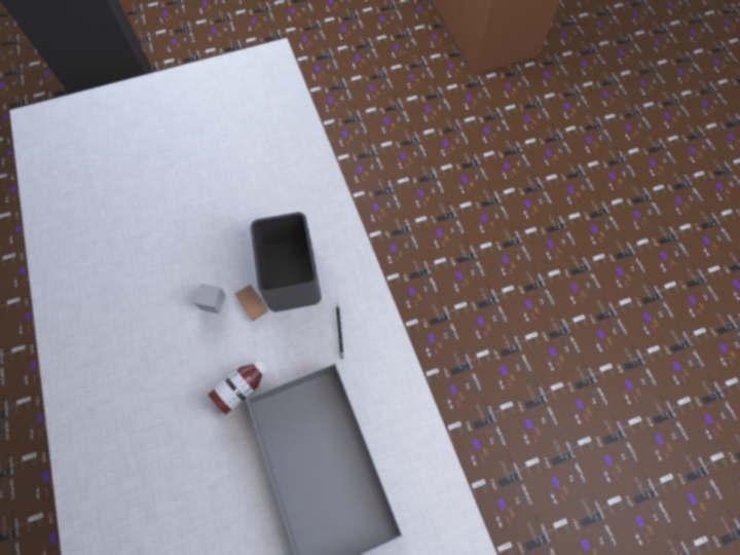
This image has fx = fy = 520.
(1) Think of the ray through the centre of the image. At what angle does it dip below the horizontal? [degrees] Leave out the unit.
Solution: 67
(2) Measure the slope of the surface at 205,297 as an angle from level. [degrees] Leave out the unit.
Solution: 0
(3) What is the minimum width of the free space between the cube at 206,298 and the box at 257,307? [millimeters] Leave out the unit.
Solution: 20
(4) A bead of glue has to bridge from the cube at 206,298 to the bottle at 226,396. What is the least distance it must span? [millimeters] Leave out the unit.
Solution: 129
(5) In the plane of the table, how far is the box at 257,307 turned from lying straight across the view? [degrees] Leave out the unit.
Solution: 55
